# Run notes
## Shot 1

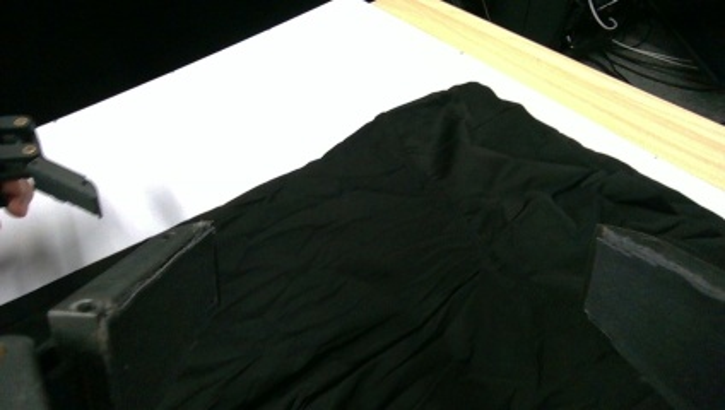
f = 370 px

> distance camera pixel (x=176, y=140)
34.3 cm
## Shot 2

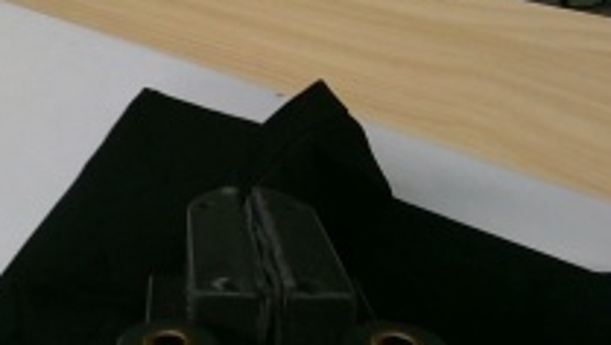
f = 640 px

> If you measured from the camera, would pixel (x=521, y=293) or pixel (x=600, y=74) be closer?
Pixel (x=521, y=293)
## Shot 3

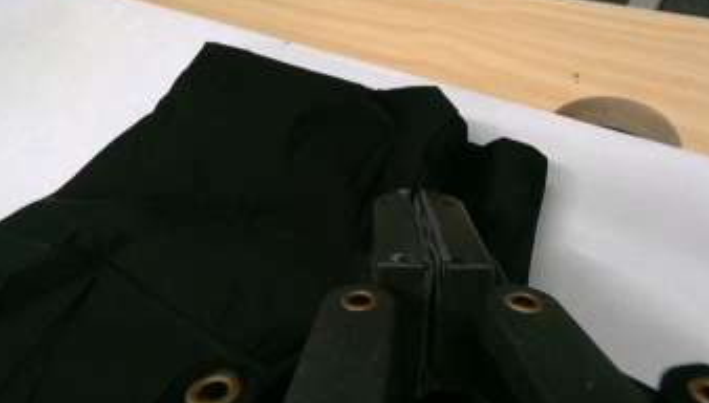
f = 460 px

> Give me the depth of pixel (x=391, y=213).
9.7 cm
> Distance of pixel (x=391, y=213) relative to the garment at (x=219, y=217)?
8.7 cm
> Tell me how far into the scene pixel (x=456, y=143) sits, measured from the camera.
15.3 cm
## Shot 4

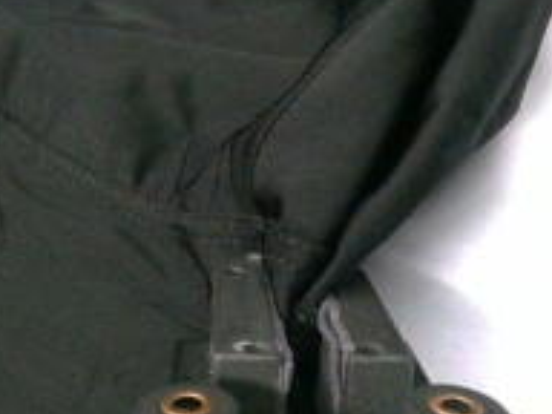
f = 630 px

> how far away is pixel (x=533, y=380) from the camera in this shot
10.3 cm
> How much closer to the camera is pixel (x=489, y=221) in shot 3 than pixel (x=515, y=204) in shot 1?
13.9 cm
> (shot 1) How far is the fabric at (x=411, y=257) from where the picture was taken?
23.5 cm
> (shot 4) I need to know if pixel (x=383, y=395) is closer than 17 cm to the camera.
Yes
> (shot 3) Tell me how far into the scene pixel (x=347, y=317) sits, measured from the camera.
6.6 cm
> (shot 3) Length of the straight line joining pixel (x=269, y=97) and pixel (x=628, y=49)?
15.8 cm
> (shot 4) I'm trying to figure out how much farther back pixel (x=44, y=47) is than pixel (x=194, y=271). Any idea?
3.1 cm
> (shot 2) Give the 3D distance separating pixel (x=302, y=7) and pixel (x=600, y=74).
12.2 cm
